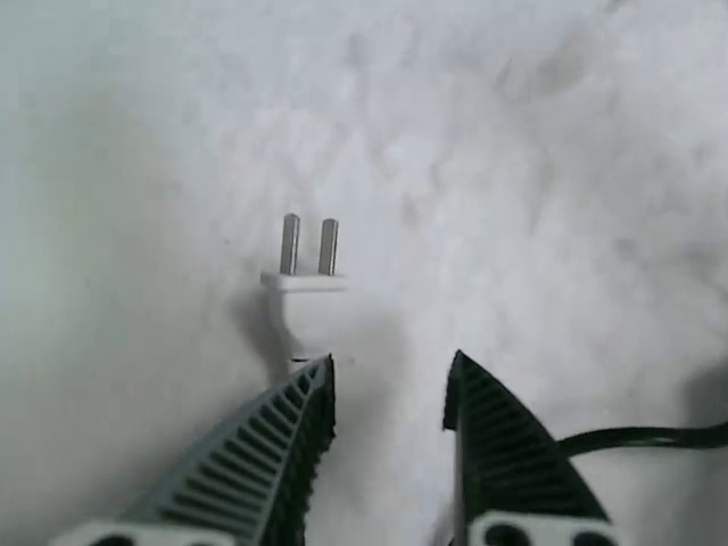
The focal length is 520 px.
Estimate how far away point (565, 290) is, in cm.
13.6
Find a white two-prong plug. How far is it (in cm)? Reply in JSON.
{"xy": [307, 304], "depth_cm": 12.4}
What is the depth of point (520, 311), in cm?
13.5
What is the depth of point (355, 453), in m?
0.130
